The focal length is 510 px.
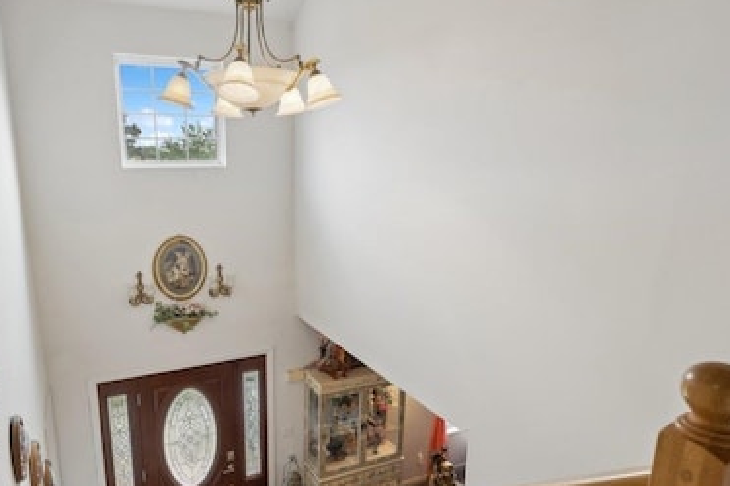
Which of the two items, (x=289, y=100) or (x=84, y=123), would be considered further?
(x=84, y=123)

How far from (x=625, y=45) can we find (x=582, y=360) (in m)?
1.28

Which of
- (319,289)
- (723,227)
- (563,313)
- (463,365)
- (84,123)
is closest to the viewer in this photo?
(723,227)

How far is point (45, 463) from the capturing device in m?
3.16

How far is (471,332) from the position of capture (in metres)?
2.92

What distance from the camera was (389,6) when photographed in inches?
136

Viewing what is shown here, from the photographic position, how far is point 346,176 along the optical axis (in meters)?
4.04

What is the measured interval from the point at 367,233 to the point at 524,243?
1427 millimetres

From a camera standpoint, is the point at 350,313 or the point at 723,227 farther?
the point at 350,313

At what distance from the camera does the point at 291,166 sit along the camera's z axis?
16.0ft

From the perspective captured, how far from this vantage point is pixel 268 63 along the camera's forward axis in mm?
4456

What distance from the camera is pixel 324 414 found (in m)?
5.19

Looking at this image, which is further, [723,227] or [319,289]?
[319,289]

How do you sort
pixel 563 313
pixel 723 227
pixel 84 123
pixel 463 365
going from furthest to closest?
1. pixel 84 123
2. pixel 463 365
3. pixel 563 313
4. pixel 723 227

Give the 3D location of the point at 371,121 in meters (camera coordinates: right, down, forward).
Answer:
(0.02, -0.85, 3.69)

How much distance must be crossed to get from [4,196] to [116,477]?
314cm

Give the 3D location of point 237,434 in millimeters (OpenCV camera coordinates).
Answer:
(-1349, 1995, 5116)

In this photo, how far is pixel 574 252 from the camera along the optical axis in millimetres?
2381

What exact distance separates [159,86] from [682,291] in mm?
3971

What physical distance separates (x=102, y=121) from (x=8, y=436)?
2.72m

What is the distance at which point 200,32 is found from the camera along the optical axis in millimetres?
4230

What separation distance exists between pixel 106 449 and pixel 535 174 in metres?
4.34

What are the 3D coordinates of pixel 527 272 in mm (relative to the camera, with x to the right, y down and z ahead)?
(760, 147, 2585)
